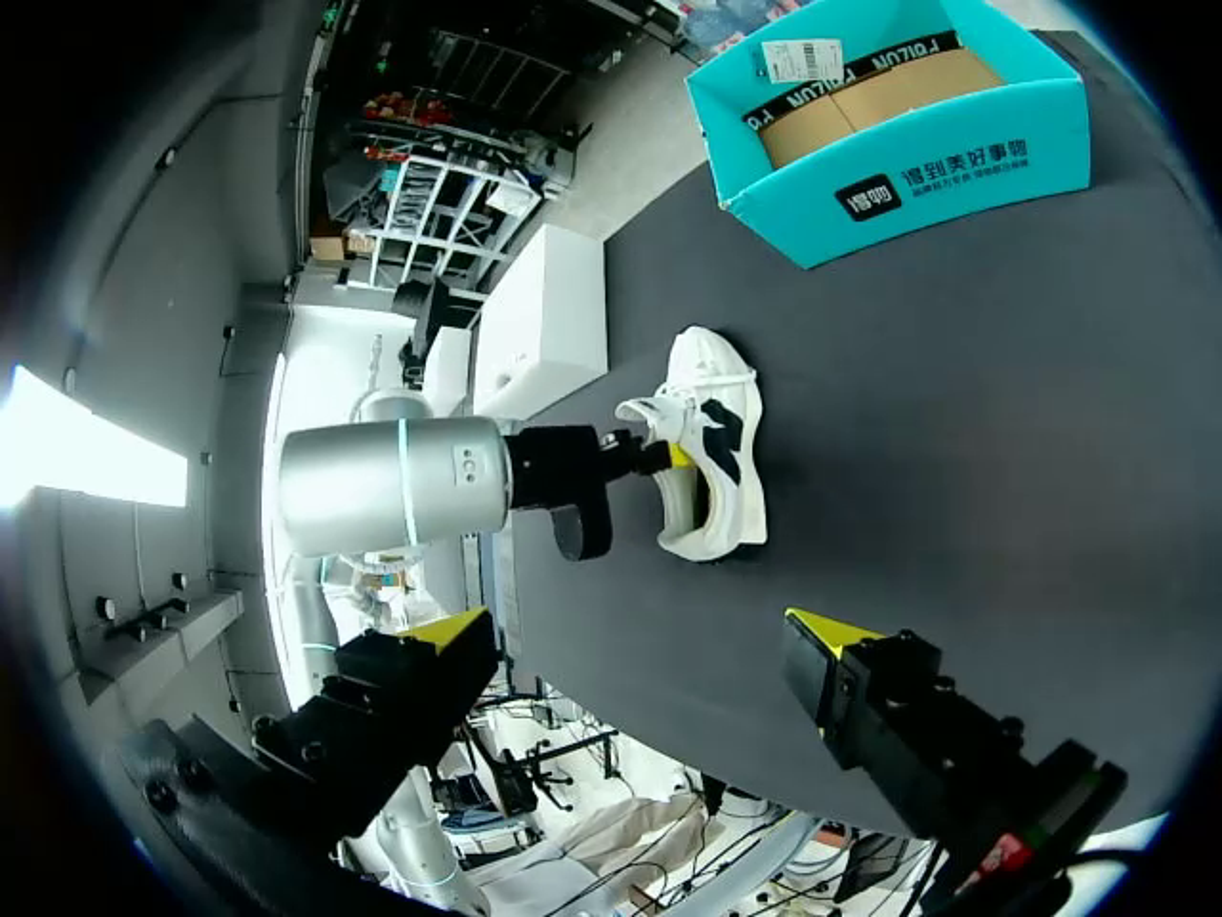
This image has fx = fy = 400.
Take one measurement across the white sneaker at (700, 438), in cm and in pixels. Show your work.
Physical span ≈ 25.1 cm
Endpoints: (672, 351), (736, 547)
Span in the image = √((736 − 672)² + (547 − 351)²) = 206 px
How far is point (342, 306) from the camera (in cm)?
365.4
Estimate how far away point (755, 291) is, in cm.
46.6
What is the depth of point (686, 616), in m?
0.54
